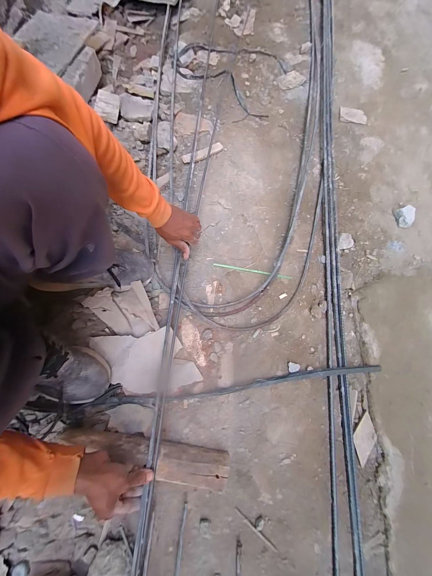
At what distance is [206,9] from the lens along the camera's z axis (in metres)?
1.006

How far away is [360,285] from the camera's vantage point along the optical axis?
2.126 ft

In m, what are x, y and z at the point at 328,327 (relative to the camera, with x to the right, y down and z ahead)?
(0.315, 0.111, 0.611)

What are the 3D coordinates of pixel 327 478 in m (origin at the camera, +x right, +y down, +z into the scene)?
(0.264, 0.451, 0.513)

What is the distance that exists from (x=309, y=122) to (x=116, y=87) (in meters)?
0.732

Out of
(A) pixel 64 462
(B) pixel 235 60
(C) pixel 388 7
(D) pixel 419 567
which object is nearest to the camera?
(A) pixel 64 462

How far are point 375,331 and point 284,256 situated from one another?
321mm

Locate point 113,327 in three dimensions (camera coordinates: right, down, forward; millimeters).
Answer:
(-255, 99, 541)

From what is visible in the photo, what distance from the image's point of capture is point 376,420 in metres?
0.543

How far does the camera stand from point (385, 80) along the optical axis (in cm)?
90.9

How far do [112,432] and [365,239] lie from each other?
894 millimetres

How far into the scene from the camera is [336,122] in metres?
0.839

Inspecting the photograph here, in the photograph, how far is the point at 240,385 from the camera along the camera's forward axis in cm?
53.9

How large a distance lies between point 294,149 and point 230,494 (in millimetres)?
1041

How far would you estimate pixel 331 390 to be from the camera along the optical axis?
565 mm

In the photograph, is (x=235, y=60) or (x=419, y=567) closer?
(x=419, y=567)

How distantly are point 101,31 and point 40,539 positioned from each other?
1.653 meters

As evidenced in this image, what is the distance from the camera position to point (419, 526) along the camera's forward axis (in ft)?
1.618

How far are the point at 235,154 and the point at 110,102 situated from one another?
0.461 m

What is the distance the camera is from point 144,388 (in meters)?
0.521

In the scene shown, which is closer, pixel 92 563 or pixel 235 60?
pixel 92 563

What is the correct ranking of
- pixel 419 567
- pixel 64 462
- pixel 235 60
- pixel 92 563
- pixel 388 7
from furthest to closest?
pixel 388 7, pixel 235 60, pixel 419 567, pixel 92 563, pixel 64 462
